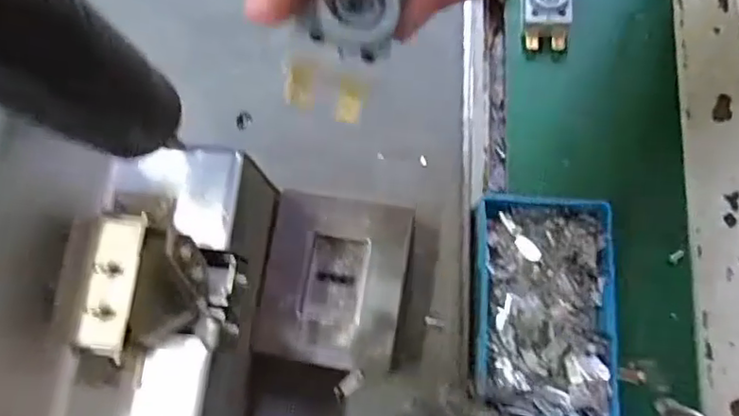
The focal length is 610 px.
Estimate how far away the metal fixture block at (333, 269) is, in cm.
29.9
